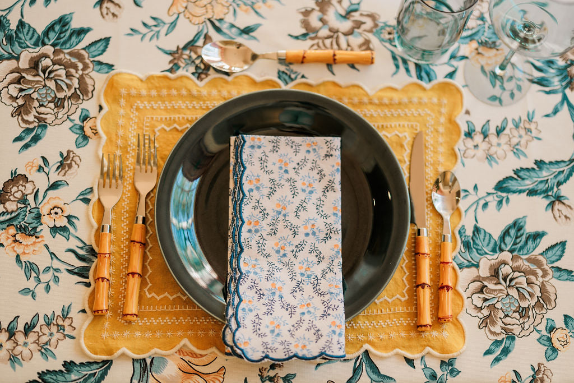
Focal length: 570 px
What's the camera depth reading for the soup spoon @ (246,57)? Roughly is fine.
approximately 68 cm
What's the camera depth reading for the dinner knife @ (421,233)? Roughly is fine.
approximately 63 cm
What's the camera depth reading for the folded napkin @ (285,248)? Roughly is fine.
approximately 58 cm
